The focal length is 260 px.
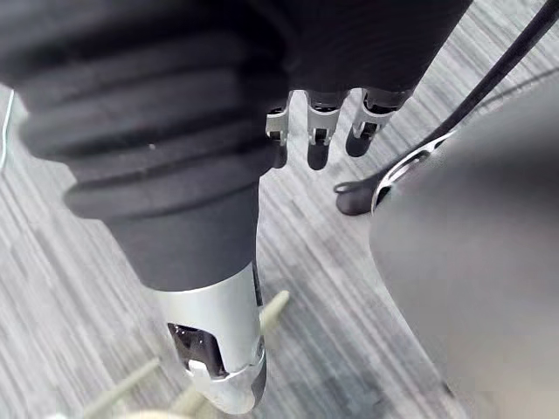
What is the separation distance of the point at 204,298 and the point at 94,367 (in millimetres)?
933

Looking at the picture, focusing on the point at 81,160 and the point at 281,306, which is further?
the point at 281,306

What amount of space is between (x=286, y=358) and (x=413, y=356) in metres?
0.265

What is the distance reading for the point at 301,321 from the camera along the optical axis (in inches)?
23.21

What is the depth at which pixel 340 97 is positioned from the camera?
0.116m

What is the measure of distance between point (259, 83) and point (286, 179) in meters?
0.575

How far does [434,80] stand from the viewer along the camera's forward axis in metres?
0.537

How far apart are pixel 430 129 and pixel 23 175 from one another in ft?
3.865

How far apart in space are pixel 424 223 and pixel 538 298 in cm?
4.1

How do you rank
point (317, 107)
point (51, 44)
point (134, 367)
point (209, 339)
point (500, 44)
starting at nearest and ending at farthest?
point (51, 44) → point (209, 339) → point (317, 107) → point (500, 44) → point (134, 367)

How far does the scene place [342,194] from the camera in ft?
1.887

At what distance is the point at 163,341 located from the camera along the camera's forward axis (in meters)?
0.682

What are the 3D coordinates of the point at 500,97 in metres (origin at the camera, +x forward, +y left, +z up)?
(0.502, -0.441, 0.233)

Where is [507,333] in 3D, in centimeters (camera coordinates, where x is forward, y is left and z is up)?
(7.7, -7.0, -3.4)

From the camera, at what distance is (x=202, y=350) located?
0.074 meters

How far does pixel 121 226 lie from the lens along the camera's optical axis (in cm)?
4.9

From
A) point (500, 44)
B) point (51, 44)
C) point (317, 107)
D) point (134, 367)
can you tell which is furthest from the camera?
point (134, 367)

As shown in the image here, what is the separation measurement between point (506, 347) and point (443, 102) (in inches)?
23.48

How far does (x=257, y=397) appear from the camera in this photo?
11.4 cm

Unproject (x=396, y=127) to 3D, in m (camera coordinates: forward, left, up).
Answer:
(0.553, -0.261, 0.192)

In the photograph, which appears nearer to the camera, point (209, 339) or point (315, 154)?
point (209, 339)

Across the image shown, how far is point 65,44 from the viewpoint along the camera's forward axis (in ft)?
0.112

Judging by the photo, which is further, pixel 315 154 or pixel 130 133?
pixel 315 154
